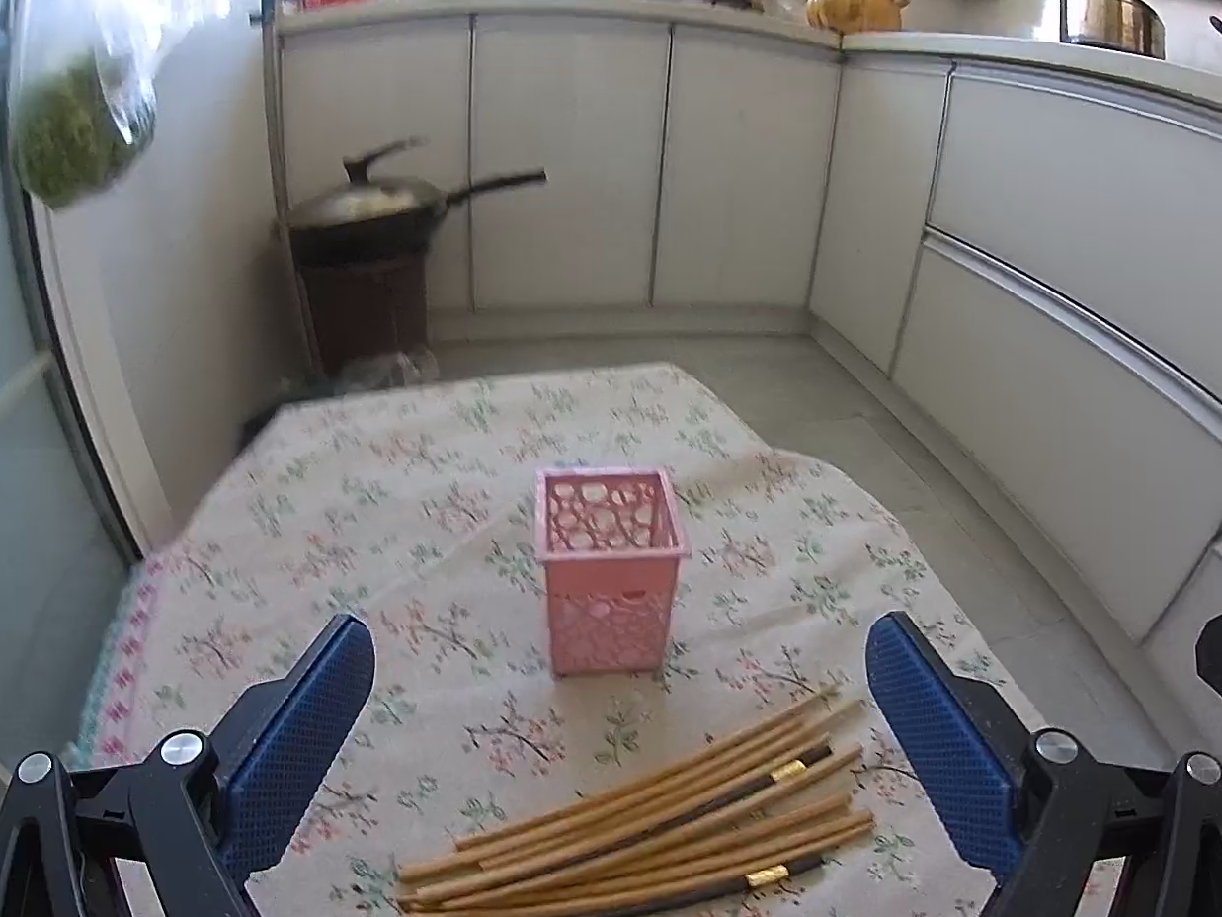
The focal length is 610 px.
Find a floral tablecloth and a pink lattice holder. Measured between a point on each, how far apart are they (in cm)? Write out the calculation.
Floral tablecloth: pixel (426, 519), depth ~ 44.5 cm
Pink lattice holder: pixel (609, 572), depth ~ 29.8 cm
Gap across the image ~ 14.3 cm
Depth gap = 44.5 - 29.8 = 14.7 cm
Total distance = sqrt(gap across the image**2 + depth gap**2) = sqrt(14.3**2 + 14.7**2) = 20.5 cm
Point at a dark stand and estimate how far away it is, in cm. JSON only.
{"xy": [368, 310], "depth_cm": 97.5}
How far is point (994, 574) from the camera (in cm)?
80.9
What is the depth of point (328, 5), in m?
0.900
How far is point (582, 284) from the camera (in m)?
1.325
